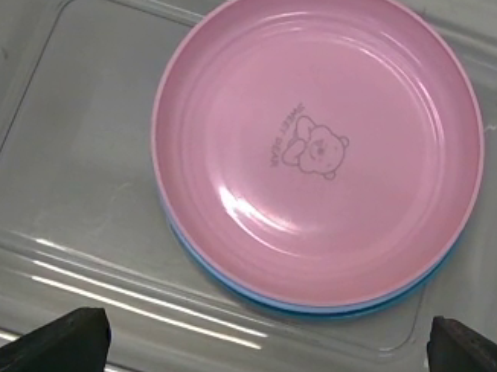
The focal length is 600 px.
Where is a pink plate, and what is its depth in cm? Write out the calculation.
Position in the image: (320, 141)
Endpoints: (153, 144), (482, 144)
Size in the image = 482 - 153 = 329 px
Physical size ≈ 19.2 cm
Depth = focal length × physical size / size in the image = 600 × 19.2 / 329 = 35.0 cm
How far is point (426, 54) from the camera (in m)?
0.362
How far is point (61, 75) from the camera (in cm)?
39.1
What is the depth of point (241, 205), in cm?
35.0
